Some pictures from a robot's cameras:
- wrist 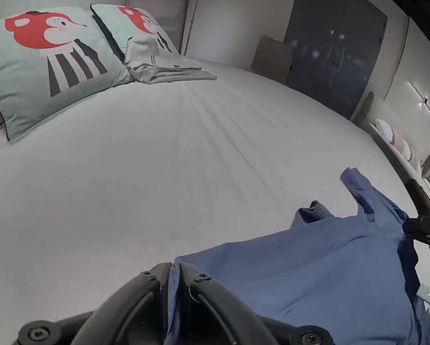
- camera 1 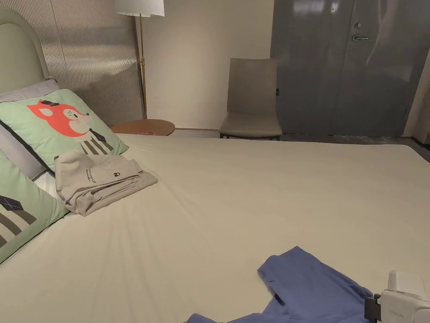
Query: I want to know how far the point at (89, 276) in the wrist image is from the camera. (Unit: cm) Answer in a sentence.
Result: The point at (89, 276) in the wrist image lies at roughly 12.1 centimetres from the camera.
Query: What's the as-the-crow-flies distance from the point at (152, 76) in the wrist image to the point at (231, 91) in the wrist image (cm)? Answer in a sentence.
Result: In the real scene, the point at (152, 76) in the wrist image and the point at (231, 91) in the wrist image are separated by 27.0 centimetres, point to point.
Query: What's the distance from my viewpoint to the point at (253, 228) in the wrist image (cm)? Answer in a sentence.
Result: The z-distance from the camera to the point at (253, 228) in the wrist image is 21.7 centimetres.
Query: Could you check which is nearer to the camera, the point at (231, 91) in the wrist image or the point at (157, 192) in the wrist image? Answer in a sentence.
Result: Between the point at (231, 91) in the wrist image and the point at (157, 192) in the wrist image, the one more in the foreground is the point at (157, 192) in the wrist image.
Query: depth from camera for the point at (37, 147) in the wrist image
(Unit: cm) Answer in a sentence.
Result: From the look of it, the point at (37, 147) in the wrist image is 21.2 centimetres from the camera.
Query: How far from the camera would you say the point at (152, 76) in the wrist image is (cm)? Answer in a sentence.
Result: Looking through the camera, the point at (152, 76) in the wrist image is about 49.9 centimetres away.
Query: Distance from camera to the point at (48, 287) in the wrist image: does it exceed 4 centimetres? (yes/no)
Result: yes
